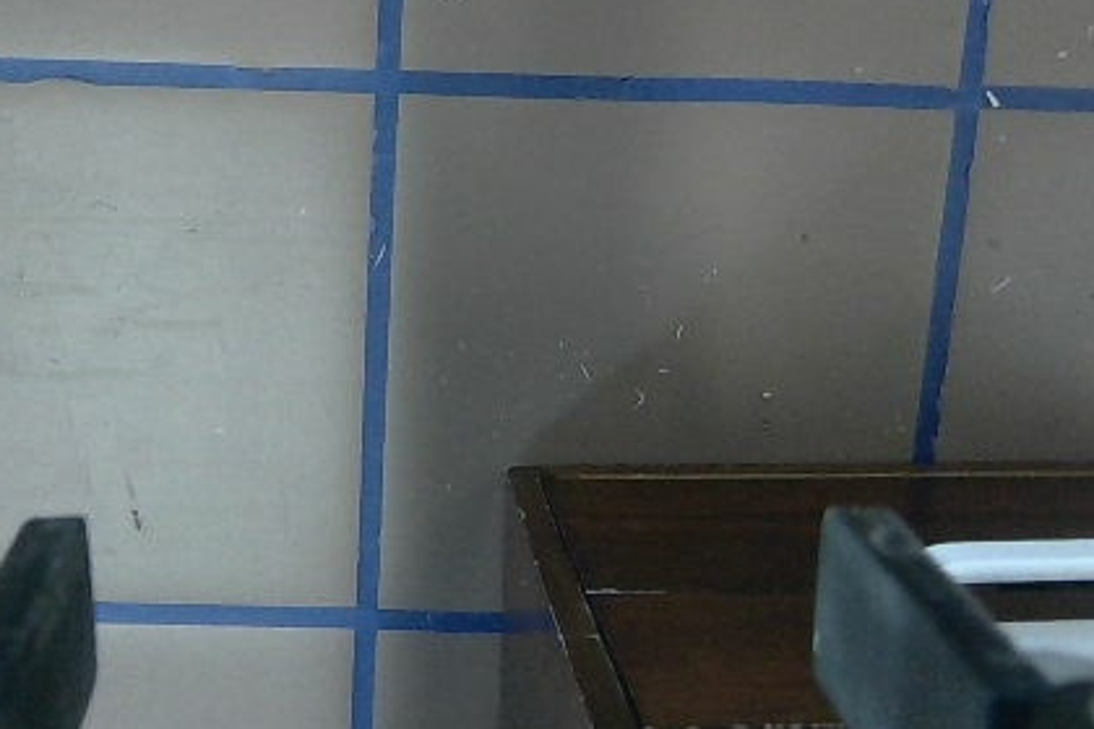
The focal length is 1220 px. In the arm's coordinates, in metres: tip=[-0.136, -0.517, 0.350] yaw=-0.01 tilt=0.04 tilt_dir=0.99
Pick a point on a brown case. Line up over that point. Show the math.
Brown case: at (738, 574)
Spot straight below the gripper: (395, 183)
Error right in the picture ≈ 0.114 m
Error up in the picture ≈ -0.126 m
Picture right, in the arm's axes = (cos(yaw), sin(yaw)) = (cos(-0.01), sin(-0.01)) = (1.000, -0.010)
Picture up, in the arm's axes = (-sin(yaw), cos(yaw)) = (0.010, 1.000)
Move = error right × picture right + error up × picture up = 0.114 × (1.000, -0.010) + (-0.126) × (0.010, 1.000) = (0.113, -0.127) m
Target = tip + move = (-0.136, -0.517) + (0.113, -0.127) = (-0.023, -0.644) m
Distance to move = √(0.113² + (-0.127)²) = 0.170 m
Already lined up (within 0.02 m)? 0.170 ≥ 0.02, so no
